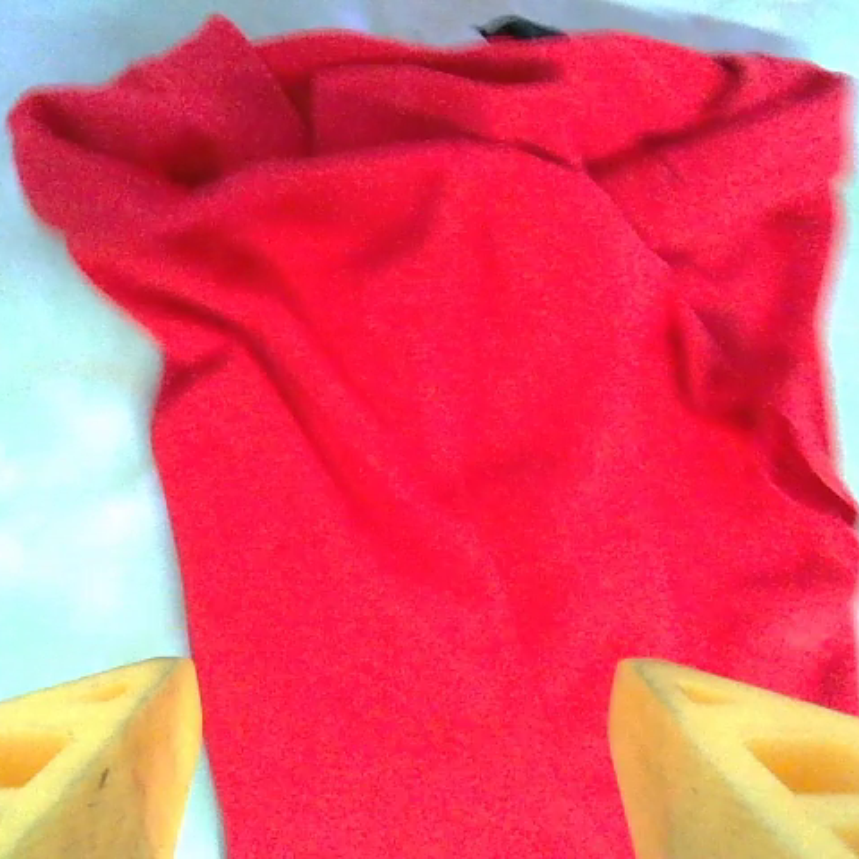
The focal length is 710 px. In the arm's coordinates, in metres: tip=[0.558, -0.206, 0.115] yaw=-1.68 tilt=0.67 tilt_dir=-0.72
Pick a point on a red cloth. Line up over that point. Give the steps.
Red cloth: at (493, 433)
Spot straight below the gripper: (258, 553)
Error right in the image ≈ 0.064 m
Error up in the image ≈ 0.031 m
Image right, in the arm's axes = (cos(yaw), sin(yaw)) = (cos(-1.68), sin(-1.68)) = (-0.109, -0.994)
Image up, in the arm's axes = (-sin(yaw), cos(yaw)) = (0.994, -0.109)
Move = error right × image right + error up × image up = 0.064 × (-0.109, -0.994) + 0.031 × (0.994, -0.109) = (0.024, -0.067) m
New position = tip + move = (0.558, -0.206) + (0.024, -0.067) = (0.582, -0.273) m
Distance to move = √(0.024² + (-0.067)²) = 0.071 m
Lined up before moving (within 0.02 m)? 0.071 ≥ 0.02, so no
